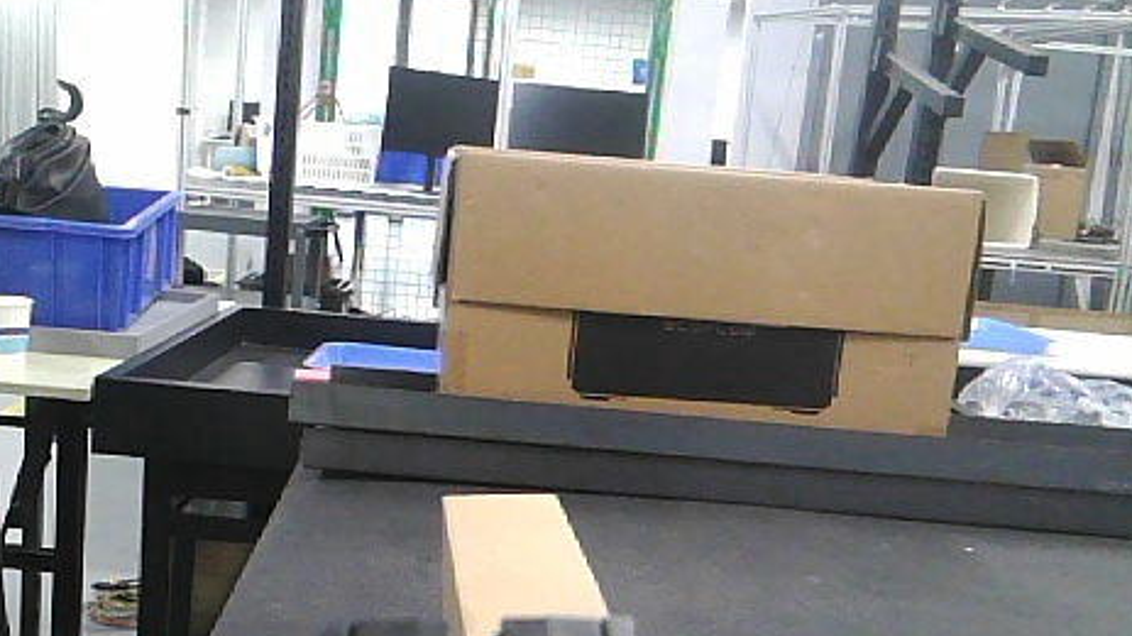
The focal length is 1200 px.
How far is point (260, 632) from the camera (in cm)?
76.4
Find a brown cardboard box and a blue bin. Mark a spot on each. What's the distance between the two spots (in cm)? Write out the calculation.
Brown cardboard box: at (680, 289), depth ≈ 108.2 cm
Blue bin: at (86, 272), depth ≈ 173.2 cm
Difference across the image ≈ 73.1 cm
Depth difference = 173.2 − 108.2 = 65.0 cm
Total distance = √(difference across the image² + depth difference²) = √(73.1² + 65.0²) = 97.8 cm
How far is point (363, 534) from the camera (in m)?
0.960
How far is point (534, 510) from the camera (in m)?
0.560
